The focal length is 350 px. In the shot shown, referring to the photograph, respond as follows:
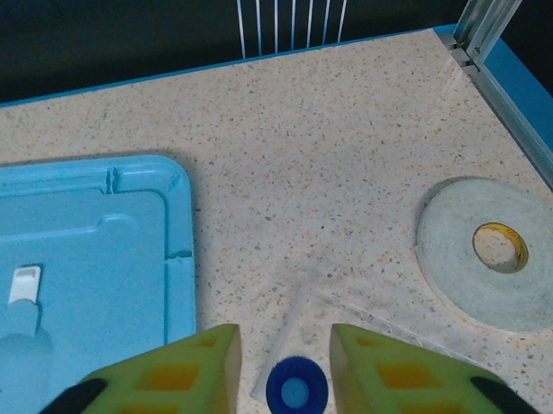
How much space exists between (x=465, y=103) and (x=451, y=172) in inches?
3.44

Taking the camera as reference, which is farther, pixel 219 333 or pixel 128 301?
pixel 128 301

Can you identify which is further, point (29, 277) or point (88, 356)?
point (29, 277)

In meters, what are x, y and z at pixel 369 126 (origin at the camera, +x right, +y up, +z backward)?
(0.087, 0.075, -0.330)

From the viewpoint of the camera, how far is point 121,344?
0.23m

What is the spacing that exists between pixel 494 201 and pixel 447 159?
54 millimetres

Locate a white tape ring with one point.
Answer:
(495, 253)

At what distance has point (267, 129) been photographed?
1.076ft

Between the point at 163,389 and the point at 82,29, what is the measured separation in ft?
1.16

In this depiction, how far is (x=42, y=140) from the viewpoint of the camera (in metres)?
0.32

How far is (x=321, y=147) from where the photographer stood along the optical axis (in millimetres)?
319

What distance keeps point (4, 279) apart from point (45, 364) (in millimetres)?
74

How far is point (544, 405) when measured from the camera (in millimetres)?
222

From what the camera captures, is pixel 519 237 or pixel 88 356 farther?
pixel 519 237

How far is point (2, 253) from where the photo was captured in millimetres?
266

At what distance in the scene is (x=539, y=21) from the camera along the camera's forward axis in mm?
358

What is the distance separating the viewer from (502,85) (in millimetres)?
393

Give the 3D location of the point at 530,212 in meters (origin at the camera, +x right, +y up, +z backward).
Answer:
(0.204, -0.005, -0.278)
